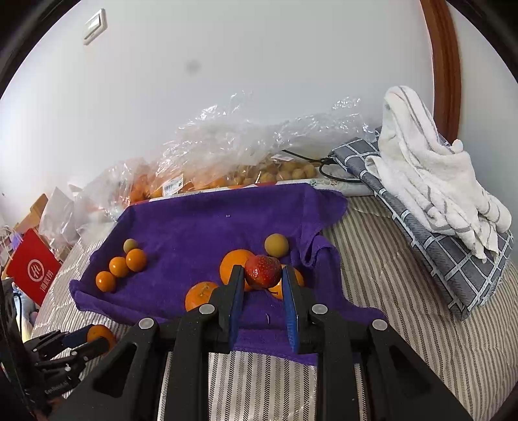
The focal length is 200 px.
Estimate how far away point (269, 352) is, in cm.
13.3
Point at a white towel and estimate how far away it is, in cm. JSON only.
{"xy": [429, 174], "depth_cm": 16.7}
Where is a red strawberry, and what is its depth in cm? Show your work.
Location: (261, 269)
Opposite edges: (244, 272), (280, 272)
Size in the image = 280 - 244 = 36 px
True size ~ 2.1 cm
Distance = focal length * true size / size in the image = 200 * 2.1 / 36 = 11.7 cm
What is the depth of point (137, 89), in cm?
31.0
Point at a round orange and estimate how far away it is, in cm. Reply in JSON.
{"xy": [198, 296], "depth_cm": 16.5}
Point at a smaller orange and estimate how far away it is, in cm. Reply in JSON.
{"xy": [135, 257], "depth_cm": 22.7}
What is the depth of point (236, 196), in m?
0.289
